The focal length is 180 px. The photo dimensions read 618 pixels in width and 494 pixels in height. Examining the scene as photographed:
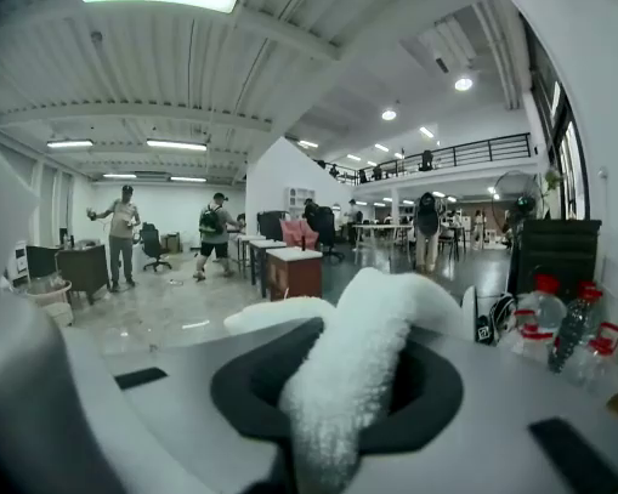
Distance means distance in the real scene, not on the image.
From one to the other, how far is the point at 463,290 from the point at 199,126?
194.74 inches

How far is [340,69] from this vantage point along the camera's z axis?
1301 mm

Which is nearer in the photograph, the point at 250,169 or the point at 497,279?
the point at 497,279

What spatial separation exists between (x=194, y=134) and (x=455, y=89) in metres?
7.260

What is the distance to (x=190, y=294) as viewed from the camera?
275.0cm

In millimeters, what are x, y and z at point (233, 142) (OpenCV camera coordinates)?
(-1755, -2277, 3647)

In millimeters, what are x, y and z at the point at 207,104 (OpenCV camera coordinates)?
(-1637, -2077, 2178)

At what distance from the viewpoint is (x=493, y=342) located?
0.670 meters

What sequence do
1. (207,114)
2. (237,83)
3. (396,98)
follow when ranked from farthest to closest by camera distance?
1. (396,98)
2. (207,114)
3. (237,83)

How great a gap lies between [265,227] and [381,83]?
5528 mm

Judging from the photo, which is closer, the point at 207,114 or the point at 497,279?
the point at 497,279

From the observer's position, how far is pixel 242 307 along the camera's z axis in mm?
2381

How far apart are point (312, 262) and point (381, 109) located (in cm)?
681.9

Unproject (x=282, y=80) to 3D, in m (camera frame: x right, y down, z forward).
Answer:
(-0.414, -2.048, 1.772)

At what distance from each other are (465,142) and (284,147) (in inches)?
236.46

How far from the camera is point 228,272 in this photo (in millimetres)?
4012

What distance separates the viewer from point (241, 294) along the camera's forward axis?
9.284ft

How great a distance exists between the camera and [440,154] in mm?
4983

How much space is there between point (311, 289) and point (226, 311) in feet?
3.973

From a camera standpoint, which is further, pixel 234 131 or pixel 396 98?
pixel 396 98

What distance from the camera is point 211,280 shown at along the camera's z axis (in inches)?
135.58

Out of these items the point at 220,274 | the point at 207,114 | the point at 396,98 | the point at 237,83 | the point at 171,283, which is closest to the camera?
the point at 237,83

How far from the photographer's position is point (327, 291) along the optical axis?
7.479 feet
